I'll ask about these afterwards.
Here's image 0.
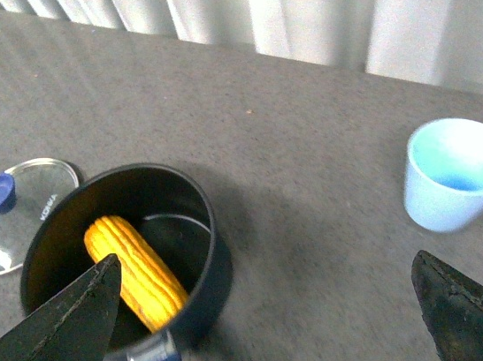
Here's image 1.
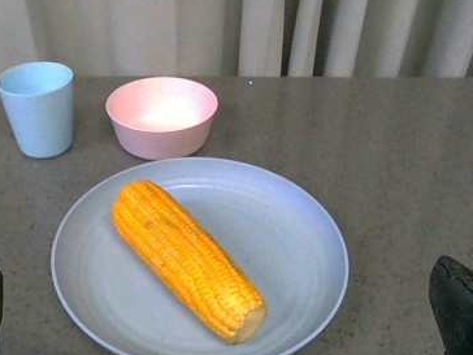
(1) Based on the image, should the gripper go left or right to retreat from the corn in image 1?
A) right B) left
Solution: A
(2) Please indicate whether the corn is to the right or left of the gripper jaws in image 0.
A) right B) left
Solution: B
